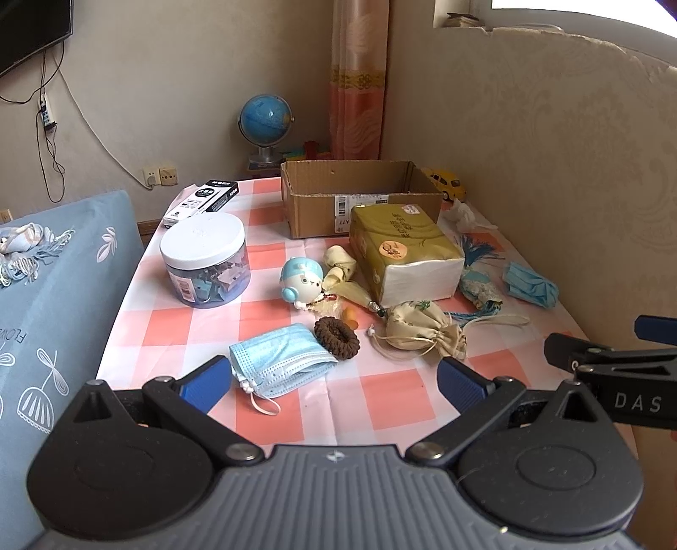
Guess how far the checked pink-and-white tablecloth seen at column 381, row 402 is from the lens. Roughly is fine. Don't use digits.
two hundred fifty-three millimetres

The flat pale-blue face mask seen at column 279, row 360 and the spot at column 306, row 267: which of them is farther from the lens?
the spot at column 306, row 267

Need the farther of the spot at column 592, row 317 and the spot at column 276, row 42 from the camera.
the spot at column 276, row 42

